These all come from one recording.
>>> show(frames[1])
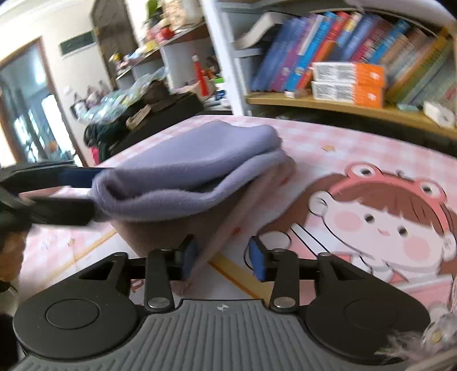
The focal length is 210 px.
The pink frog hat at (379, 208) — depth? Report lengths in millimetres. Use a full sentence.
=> From the lens, the pink frog hat at (379, 208) is about 163 millimeters away.
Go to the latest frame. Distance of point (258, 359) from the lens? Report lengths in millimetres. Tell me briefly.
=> The photo places point (258, 359) at a depth of 36 millimeters.
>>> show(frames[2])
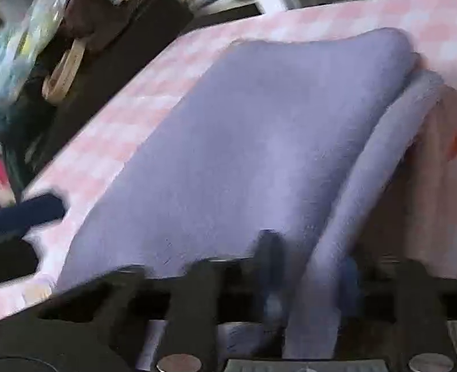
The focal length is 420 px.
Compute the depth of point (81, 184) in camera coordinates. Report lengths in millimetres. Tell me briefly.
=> Point (81, 184) has a depth from the camera of 421 millimeters.
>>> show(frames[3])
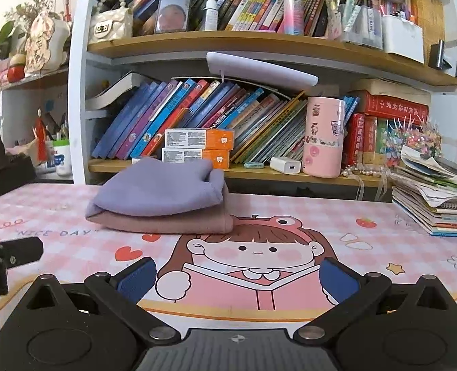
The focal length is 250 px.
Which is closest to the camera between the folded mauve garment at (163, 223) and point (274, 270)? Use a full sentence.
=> For the folded mauve garment at (163, 223) versus point (274, 270), closer to the camera is point (274, 270).
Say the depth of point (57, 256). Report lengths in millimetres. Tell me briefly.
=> Measured from the camera, point (57, 256) is 242 millimeters away.
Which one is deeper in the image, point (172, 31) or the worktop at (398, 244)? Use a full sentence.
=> Measured from the camera, the farther of the worktop at (398, 244) and point (172, 31) is point (172, 31).
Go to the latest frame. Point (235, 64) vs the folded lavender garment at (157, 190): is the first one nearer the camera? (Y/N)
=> N
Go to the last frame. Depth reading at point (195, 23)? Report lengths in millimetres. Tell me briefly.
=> The distance from the camera to point (195, 23) is 468 millimeters.
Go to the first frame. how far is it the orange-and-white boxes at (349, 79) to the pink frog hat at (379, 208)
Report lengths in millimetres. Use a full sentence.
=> The 3D distance between the orange-and-white boxes at (349, 79) and the pink frog hat at (379, 208) comes to 263 millimeters.
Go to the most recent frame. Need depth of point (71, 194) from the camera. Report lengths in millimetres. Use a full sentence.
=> The estimated depth of point (71, 194) from the camera is 452 millimeters.
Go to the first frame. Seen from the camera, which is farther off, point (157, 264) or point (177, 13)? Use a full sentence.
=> When point (157, 264) and point (177, 13) are compared by camera distance, the farther is point (177, 13).
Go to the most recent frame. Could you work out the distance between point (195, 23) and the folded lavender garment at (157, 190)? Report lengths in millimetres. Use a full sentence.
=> The actual distance between point (195, 23) and the folded lavender garment at (157, 190) is close to 388 millimeters.
